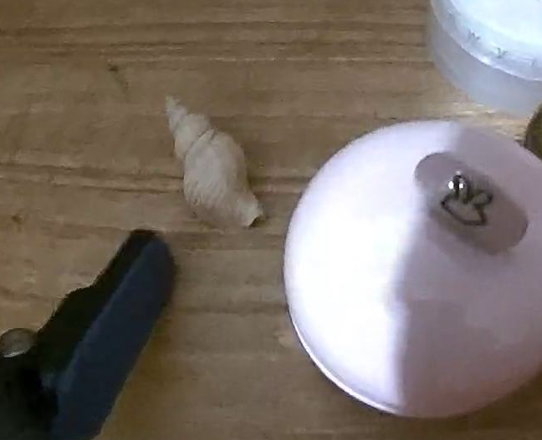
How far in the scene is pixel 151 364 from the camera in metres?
0.117

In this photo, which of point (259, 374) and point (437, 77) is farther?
point (437, 77)

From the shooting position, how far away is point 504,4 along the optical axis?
0.121 m

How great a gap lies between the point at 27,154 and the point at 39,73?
30mm

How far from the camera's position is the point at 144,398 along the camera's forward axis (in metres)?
0.114

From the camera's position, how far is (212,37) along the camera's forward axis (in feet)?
0.478

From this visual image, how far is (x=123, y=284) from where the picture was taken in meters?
0.098

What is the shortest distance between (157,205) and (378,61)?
2.87 inches

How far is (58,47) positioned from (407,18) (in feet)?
0.373

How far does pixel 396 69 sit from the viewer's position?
13.6cm

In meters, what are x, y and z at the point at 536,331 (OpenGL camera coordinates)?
(0.046, -0.023, -0.084)

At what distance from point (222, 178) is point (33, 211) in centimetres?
5.9

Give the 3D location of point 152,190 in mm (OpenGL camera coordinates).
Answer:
(-30, 6, -129)

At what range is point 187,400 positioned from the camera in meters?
0.113

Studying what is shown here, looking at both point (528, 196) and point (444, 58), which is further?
point (444, 58)

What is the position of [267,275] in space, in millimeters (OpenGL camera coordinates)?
(-1, -13, -121)

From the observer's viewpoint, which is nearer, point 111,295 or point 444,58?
point 111,295

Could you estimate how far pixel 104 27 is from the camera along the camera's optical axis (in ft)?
0.501

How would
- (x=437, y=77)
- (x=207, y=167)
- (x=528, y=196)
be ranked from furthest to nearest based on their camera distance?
(x=437, y=77) > (x=207, y=167) > (x=528, y=196)

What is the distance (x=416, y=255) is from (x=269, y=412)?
0.051 metres

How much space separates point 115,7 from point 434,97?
0.108 meters

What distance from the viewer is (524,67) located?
11.9 cm

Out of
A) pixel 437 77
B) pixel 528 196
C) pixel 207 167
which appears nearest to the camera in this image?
pixel 528 196
